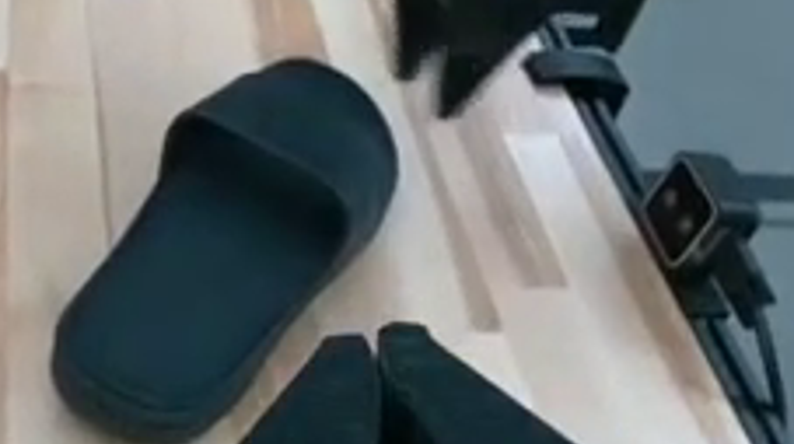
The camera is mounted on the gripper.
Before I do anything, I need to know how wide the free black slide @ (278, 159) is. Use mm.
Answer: About 83 millimeters
